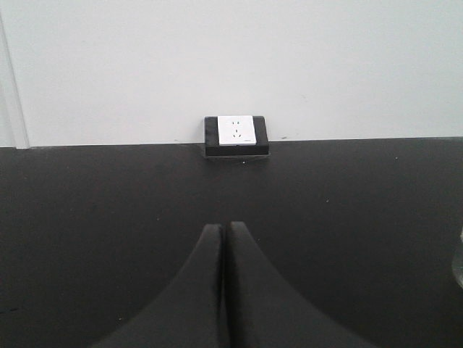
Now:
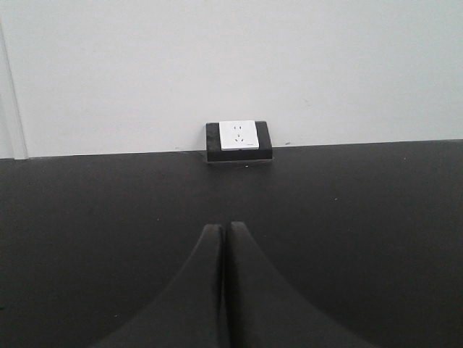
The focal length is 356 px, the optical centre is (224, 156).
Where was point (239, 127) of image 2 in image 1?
[237, 123]
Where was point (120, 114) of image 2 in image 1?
[120, 107]
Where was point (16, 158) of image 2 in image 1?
[17, 147]
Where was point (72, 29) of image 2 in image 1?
[72, 21]
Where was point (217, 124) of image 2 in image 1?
[215, 118]
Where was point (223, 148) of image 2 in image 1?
[221, 143]
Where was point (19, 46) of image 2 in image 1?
[19, 37]
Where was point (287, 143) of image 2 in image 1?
[283, 138]
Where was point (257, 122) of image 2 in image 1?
[254, 118]
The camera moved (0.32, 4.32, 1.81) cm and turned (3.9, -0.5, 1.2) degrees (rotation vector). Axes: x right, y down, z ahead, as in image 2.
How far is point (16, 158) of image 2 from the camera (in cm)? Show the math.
Match in image 1: (17, 147)
Lens distortion: small
With the camera's turn undone = (17, 147) rotated by (-3.9, 0.5, -1.2) degrees = (21, 176)
Disparity in y = 176 - 158 = 18 px
Pixels from centre = 176 - 156 = 20 px
Depth = (focal length * move down - pixels from centre * move ahead) / disparity = (356 * 4.32 - 20 * 1.81) / 18 = (1537.92 - 36.2) / 18 = 1501.72 / 18 = 83.4 cm
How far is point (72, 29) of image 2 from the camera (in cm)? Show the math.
Match in image 1: (72, 21)
Lens distortion: small
With the camera's turn undone = (72, 21) rotated by (-3.9, 0.5, -1.2) degrees = (77, 52)
Disparity in y = 52 - 29 = 23 px
Pixels from centre = 52 - 156 = -104 px
Depth = (focal length * move down - pixels from centre * move ahead) / disparity = (356 * 4.32 - (-104) * 1.81) / 23 = (1537.92 - (-188.24)) / 23 = 1726.16 / 23 = 75.1 cm
